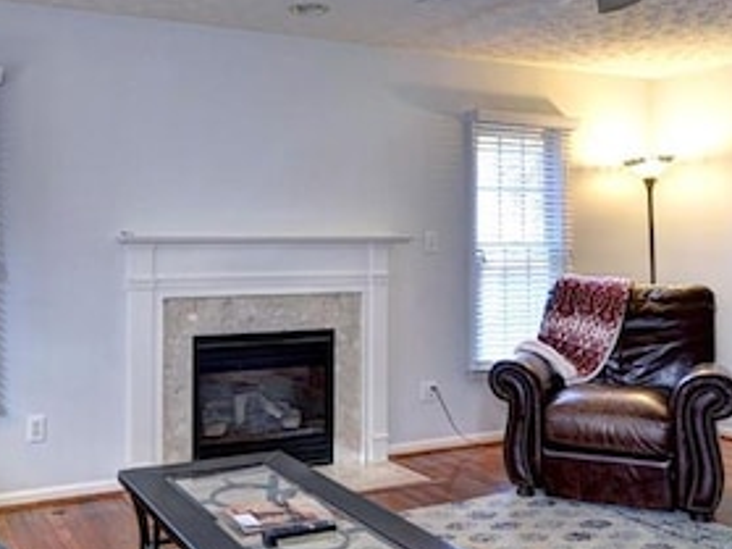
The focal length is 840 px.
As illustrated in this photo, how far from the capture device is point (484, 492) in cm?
428

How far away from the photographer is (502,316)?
547cm

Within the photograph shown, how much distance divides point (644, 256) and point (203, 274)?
3286 mm

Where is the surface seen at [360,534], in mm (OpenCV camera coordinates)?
(-20, 698, 2228)

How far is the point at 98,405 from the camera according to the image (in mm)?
4125

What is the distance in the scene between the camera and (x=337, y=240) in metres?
4.71

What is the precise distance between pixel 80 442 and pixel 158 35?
2125 mm

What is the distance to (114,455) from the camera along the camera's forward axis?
4.17 metres

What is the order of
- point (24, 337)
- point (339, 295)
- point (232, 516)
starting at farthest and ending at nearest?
1. point (339, 295)
2. point (24, 337)
3. point (232, 516)

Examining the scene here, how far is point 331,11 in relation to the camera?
421 centimetres

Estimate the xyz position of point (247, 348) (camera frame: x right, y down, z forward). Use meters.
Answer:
(-0.66, 0.41, 4.57)

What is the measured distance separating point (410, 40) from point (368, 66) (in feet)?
0.95

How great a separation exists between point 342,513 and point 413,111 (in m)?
3.21

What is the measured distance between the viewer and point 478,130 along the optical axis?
529 cm

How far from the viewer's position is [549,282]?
18.5 feet

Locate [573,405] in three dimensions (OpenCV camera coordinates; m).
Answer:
(0.98, 0.63, 4.11)

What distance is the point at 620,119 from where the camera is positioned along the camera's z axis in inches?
235

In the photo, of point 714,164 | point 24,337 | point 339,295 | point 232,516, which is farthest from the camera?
point 714,164

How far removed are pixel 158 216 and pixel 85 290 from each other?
0.54 meters

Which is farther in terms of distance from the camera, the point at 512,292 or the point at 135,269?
the point at 512,292

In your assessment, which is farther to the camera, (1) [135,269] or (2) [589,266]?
(2) [589,266]

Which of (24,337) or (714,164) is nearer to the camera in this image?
(24,337)

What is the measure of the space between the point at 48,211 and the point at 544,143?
10.4ft
